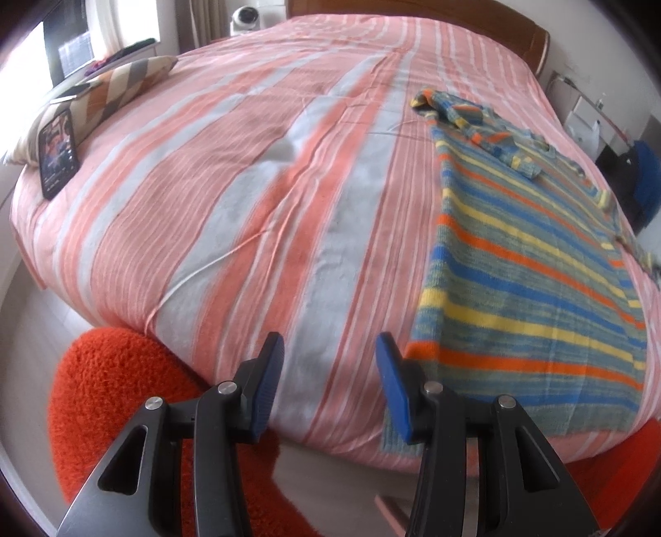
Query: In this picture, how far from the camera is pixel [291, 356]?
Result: 0.123 meters
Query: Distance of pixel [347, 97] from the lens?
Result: 0.259 meters
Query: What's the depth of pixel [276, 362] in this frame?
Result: 0.101 meters
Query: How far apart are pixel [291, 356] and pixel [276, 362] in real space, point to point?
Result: 0.022 meters
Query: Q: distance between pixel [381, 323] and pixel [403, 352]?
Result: 0.019 meters
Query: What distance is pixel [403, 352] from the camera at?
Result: 0.123 meters
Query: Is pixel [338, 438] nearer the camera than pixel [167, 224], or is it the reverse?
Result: pixel [338, 438]
